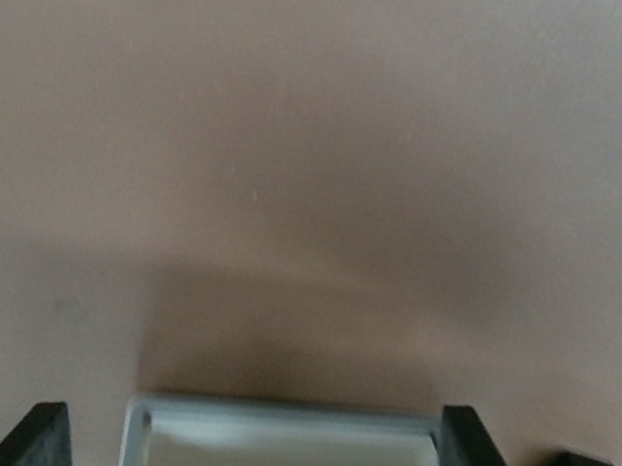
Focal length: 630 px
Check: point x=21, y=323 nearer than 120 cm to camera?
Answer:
yes
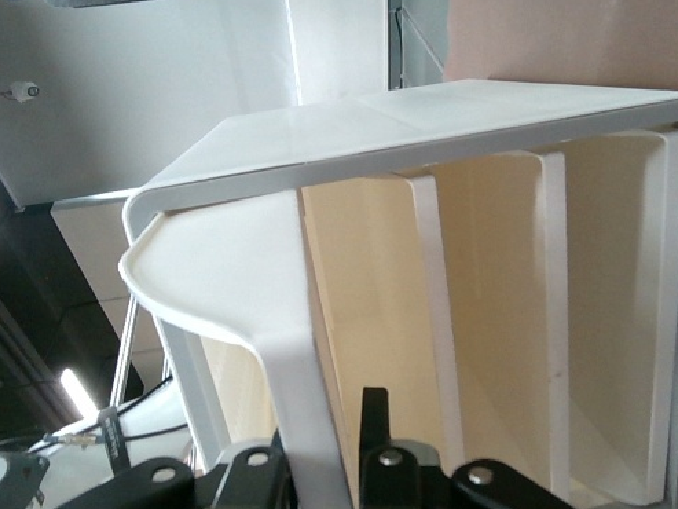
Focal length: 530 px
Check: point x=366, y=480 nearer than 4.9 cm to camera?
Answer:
no
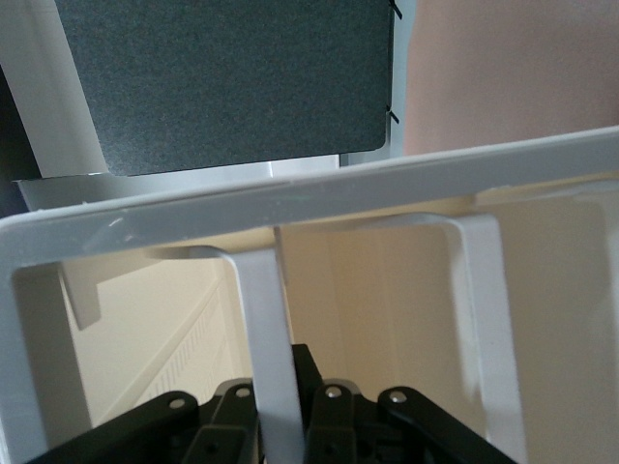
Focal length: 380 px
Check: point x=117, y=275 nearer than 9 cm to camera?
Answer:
no
